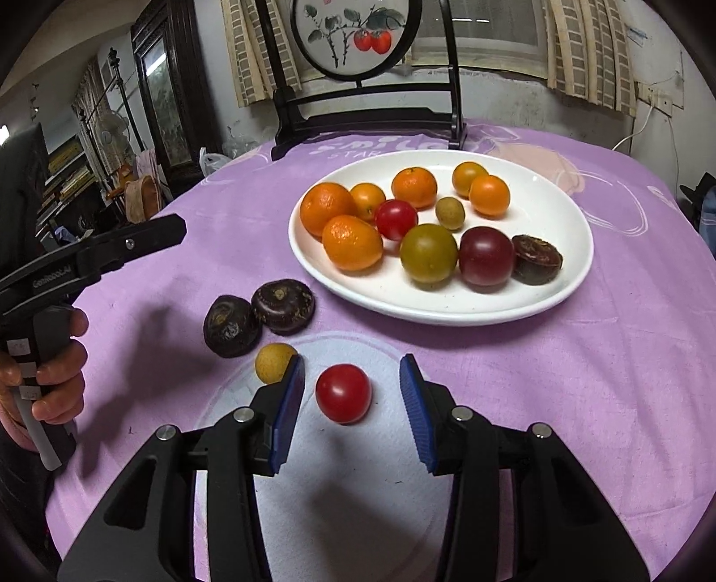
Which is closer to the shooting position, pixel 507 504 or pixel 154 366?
pixel 507 504

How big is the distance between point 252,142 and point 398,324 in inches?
58.44

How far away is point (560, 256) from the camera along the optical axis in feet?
0.478

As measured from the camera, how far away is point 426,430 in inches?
2.92

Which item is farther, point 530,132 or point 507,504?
point 530,132

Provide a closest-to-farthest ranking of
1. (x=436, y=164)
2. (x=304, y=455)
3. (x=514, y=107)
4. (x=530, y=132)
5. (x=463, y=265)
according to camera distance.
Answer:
(x=304, y=455)
(x=463, y=265)
(x=436, y=164)
(x=530, y=132)
(x=514, y=107)

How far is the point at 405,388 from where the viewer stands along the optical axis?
10.8 centimetres

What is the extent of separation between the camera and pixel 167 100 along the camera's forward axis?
1.003 metres

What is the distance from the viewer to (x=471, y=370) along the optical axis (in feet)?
0.454

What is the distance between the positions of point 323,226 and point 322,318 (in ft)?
0.230

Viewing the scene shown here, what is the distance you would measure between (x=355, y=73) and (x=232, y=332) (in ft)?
1.511

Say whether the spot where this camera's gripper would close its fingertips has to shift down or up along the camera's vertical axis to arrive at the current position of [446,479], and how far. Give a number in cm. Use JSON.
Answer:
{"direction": "down", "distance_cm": 5.0}

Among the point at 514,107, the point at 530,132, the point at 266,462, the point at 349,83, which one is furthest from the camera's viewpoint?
the point at 349,83

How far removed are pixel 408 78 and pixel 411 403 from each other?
110.6 centimetres

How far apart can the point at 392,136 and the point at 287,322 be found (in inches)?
15.95

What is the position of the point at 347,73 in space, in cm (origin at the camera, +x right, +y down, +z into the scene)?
(-1.4, -38.9, 37.6)

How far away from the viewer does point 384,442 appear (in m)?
0.122

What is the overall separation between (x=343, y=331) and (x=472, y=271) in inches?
3.47

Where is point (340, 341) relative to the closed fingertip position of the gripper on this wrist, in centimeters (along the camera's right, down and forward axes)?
(-1.0, -0.6, 3.8)

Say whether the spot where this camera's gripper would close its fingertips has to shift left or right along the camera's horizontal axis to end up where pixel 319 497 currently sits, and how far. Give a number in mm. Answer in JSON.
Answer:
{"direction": "left", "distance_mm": 18}

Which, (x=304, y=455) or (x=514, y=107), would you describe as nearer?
(x=304, y=455)

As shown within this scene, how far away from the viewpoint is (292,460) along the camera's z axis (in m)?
0.121

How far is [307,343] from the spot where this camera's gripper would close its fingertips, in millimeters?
53

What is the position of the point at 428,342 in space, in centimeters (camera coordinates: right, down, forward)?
(4.3, 2.9, 15.7)

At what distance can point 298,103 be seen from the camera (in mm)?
447

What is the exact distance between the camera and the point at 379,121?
422 mm

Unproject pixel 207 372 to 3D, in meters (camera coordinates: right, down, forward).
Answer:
(-0.102, 0.055, 0.167)
